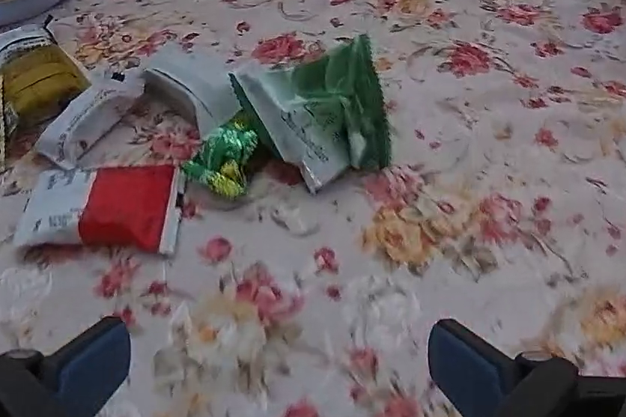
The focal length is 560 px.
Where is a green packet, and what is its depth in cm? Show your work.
Location: (321, 111)
Edge pixels: (259, 135), (383, 100)
Span in the image = √((383 − 259)² + (135 − 100)²) = 129 px
Physical span ≈ 5.6 cm
Distance = focal length × physical span / span in the image = 560 × 5.6 / 129 = 24.3 cm
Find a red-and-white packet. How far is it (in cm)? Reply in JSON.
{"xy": [105, 207], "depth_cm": 23.0}
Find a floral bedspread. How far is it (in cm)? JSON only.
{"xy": [625, 75], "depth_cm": 27.4}
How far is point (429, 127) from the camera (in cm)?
26.3
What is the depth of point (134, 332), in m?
0.206
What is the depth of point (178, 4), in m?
0.356
